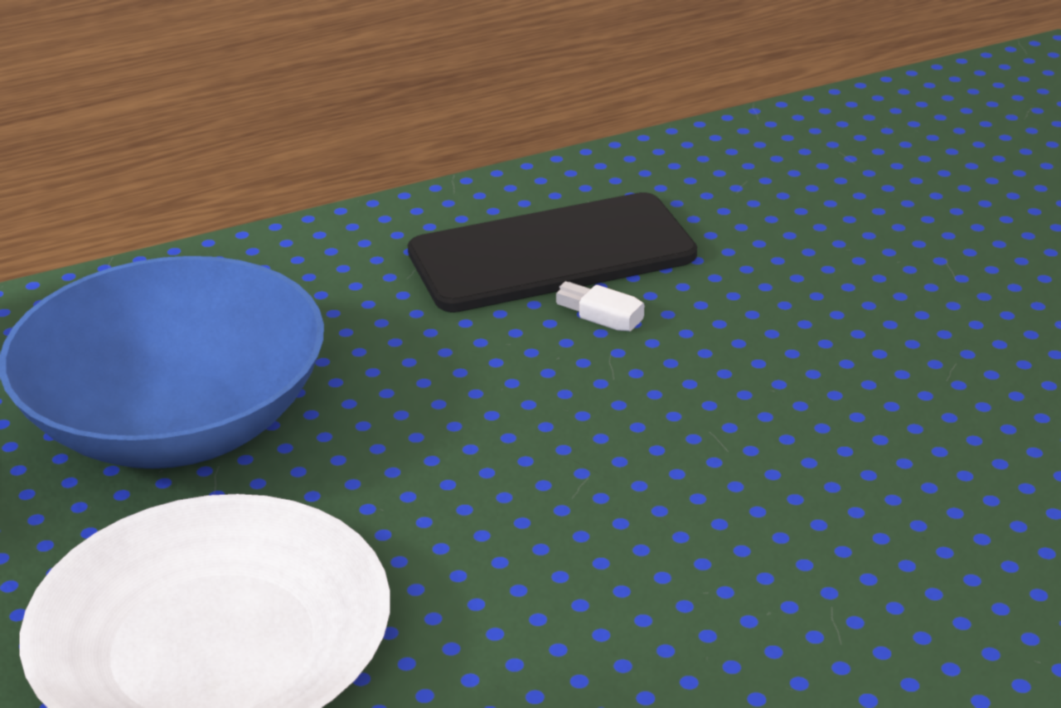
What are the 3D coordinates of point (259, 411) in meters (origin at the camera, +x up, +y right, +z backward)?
(-0.025, -0.115, -0.750)

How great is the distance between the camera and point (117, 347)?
0.839 metres

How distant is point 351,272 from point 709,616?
307 millimetres

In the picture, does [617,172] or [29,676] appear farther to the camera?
[617,172]

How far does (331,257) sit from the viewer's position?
0.929 m

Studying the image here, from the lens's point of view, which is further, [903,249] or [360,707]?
[903,249]

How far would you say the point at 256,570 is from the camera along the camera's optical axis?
0.722m

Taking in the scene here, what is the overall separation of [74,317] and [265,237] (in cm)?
14.5

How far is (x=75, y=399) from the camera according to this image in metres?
0.813

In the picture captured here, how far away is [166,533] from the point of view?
727 mm

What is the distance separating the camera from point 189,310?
2.789 ft

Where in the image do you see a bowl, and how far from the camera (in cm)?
(163, 359), 84.4 cm

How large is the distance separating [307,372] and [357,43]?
78.39 inches

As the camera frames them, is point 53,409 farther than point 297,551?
Yes

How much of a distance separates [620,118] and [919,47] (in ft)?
1.660

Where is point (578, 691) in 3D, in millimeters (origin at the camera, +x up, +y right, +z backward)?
(-128, 18, -671)

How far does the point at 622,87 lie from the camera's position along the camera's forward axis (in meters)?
2.559

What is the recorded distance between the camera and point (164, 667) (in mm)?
680

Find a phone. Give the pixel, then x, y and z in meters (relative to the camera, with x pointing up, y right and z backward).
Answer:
[549,251], at (0.053, 0.010, -0.914)
